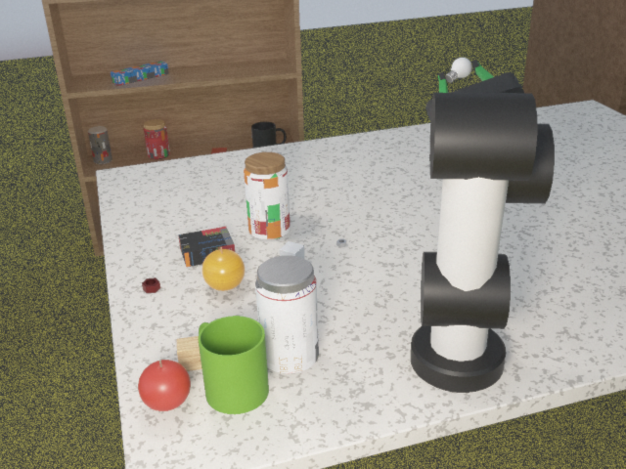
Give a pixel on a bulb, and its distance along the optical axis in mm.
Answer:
(459, 69), 1074 mm

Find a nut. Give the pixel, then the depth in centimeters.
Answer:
(151, 285), 115.5 centimeters

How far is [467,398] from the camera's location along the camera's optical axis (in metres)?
0.93

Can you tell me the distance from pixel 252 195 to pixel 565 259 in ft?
1.81

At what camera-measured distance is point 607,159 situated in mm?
1569

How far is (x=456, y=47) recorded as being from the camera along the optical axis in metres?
4.90

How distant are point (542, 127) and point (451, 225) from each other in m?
0.16

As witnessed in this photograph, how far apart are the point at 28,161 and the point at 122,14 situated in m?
1.27

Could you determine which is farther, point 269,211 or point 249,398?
point 269,211

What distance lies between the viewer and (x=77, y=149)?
2.38 metres

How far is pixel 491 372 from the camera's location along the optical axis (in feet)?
3.04

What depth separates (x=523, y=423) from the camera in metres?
1.80

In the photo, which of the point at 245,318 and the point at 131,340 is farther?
the point at 131,340

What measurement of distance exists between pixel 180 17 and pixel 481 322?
6.167 feet

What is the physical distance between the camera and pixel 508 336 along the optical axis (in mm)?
1036

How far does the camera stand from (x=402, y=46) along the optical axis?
16.272 ft

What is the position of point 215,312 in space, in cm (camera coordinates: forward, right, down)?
(111.0, -15.2, 12.1)

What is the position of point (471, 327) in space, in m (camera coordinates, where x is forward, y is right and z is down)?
(0.913, 0.204, 0.120)

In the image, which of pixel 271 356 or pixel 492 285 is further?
pixel 271 356
